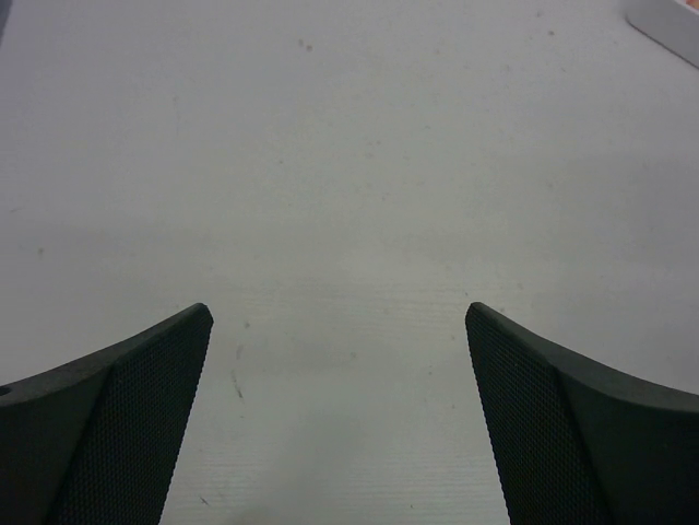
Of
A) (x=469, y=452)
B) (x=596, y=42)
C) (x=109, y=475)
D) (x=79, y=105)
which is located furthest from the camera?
(x=596, y=42)

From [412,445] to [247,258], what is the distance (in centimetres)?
20.7

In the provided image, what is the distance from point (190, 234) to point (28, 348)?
0.157 metres

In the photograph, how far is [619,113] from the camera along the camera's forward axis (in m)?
0.430

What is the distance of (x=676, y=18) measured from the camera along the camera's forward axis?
42.8 centimetres

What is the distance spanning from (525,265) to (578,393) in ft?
1.059

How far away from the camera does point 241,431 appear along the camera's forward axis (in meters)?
0.334

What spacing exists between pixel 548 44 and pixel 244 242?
380mm

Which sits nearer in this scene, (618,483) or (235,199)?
(618,483)

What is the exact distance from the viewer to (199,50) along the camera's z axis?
0.429 meters

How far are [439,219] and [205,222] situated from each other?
211mm

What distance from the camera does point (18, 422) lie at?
67 mm

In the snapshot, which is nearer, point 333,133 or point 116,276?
point 116,276

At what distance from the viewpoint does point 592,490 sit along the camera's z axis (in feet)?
0.246

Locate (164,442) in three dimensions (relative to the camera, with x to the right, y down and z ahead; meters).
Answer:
(-0.051, 0.047, 0.112)

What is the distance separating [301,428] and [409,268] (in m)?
0.160

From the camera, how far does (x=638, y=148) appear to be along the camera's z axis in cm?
42.0

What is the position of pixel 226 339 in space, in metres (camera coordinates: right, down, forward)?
(-0.108, 0.061, 0.353)

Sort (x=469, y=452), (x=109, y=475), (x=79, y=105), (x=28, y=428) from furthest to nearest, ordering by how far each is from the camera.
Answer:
1. (x=79, y=105)
2. (x=469, y=452)
3. (x=109, y=475)
4. (x=28, y=428)

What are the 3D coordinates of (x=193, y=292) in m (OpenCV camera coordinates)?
(-0.138, 0.023, 0.362)

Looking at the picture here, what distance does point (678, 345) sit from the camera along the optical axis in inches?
14.47

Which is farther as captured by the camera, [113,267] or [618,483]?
[113,267]

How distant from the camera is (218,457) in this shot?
328 mm
